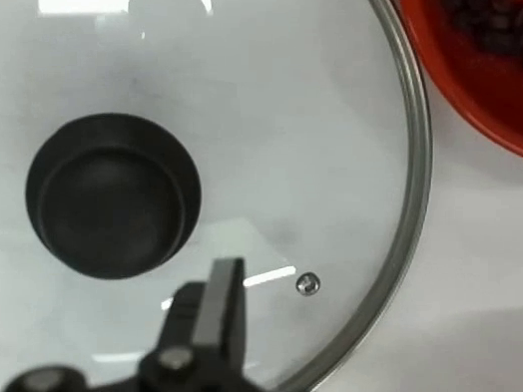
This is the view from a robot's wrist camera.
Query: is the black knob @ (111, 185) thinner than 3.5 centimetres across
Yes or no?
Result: No.
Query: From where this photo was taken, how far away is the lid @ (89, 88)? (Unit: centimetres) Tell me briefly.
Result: The depth of the lid @ (89, 88) is 27.0 centimetres.
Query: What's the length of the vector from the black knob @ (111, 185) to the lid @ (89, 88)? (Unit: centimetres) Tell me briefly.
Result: The black knob @ (111, 185) and the lid @ (89, 88) are 5.8 centimetres apart.
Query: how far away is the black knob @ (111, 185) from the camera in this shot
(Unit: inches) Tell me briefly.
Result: In camera coordinates, the black knob @ (111, 185) has a depth of 9.0 inches.
